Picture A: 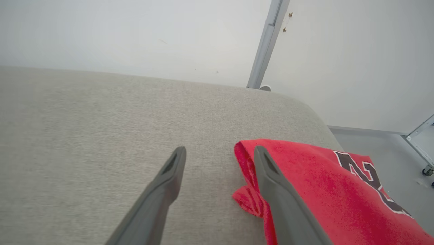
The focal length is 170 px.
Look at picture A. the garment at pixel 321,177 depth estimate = 15.6 centimetres.
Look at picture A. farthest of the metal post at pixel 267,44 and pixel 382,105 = Pixel 382,105.
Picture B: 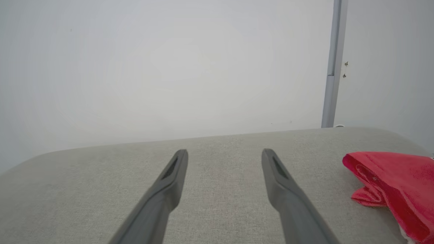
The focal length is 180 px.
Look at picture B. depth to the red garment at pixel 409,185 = 19.1 centimetres.
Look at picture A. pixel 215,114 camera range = 27.1 centimetres.
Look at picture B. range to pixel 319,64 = 55.4 centimetres.
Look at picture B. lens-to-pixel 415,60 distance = 54.5 centimetres.
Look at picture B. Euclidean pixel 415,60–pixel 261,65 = 50.1 centimetres.
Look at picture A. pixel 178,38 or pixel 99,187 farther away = Pixel 178,38.
